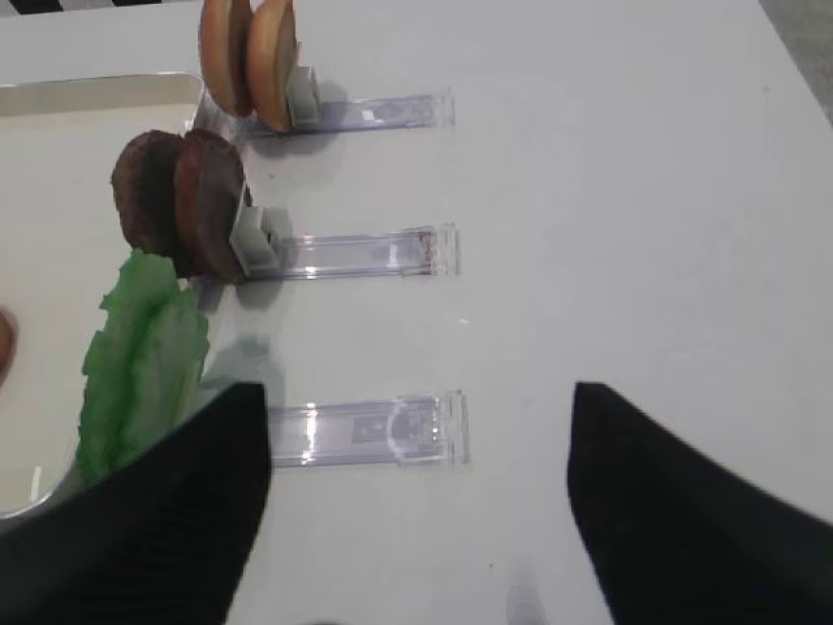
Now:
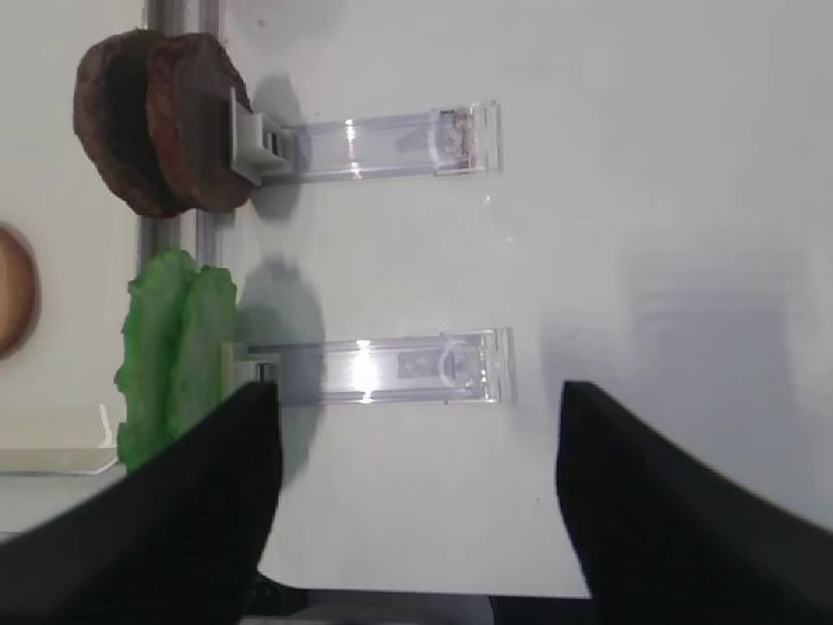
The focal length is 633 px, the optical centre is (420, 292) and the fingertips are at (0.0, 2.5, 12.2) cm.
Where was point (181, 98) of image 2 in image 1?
[206, 164]
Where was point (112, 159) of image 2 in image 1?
[135, 206]
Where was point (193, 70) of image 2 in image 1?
[217, 156]
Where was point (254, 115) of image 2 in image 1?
[257, 207]
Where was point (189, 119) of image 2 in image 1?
[208, 184]
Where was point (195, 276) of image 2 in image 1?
[166, 298]
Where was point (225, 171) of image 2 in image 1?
[225, 238]
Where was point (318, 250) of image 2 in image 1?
[290, 334]
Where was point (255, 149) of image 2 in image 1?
[253, 229]
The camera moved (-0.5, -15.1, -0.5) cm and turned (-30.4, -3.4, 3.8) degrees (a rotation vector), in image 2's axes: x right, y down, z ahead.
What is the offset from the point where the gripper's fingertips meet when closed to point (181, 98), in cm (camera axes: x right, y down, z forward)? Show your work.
In image 1: (206, 164)
Lens distortion: small
Corrected for the turn = (206, 164) rotated by (30.4, 3.4, -3.8) degrees = (167, -245)
Parallax in y = -245 - 98 = -343 px
Pixels from centre = -245 - 292 = -537 px
Depth = (focal length · move down - pixels from centre · move ahead) / parallax = (633 · (-15.1) - (-537) · (-0.5)) / (-343) = (-9558.3 - 268.5) / (-343) = -9826.8 / (-343) = 28.6 cm
Right of the camera ≈ -10.7 cm
Down from the camera ≈ -8.7 cm
From the fingertips = (right, down, depth) - fingertips = (-10.7, -8.7, 28.6) - (0.0, 2.5, 12.2) = (-10.7, -11.2, 16.4) cm
If I closed now, would that point be between the fingertips? no
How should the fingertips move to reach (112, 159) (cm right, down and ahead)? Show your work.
In image 1: (135, 206)
Lens distortion: small
Corrected for the turn = (135, 206) rotated by (30.4, 3.4, -3.8) degrees = (98, -170)
Parallax in y = -170 - 159 = -329 px
Pixels from centre = -170 - 292 = -462 px
Depth = (focal length · move down - pixels from centre · move ahead) / parallax = (633 · (-15.1) - (-462) · (-0.5)) / (-329) = (-9558.3 - 231) / (-329) = -9789.3 / (-329) = 29.8 cm
Right of the camera ≈ -14.3 cm
Down from the camera ≈ -6.2 cm
From the fingertips = (right, down, depth) - fingertips = (-14.3, -6.2, 29.8) - (0.0, 2.5, 12.2) = (-14.3, -8.7, 17.6) cm
If I closed now, would that point be between the fingertips? no
